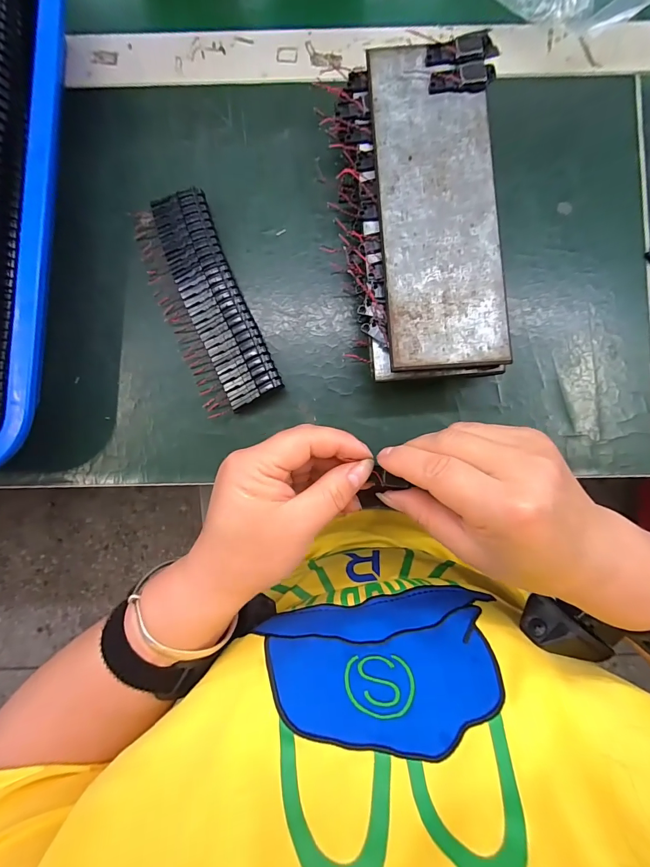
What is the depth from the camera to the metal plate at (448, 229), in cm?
22.8
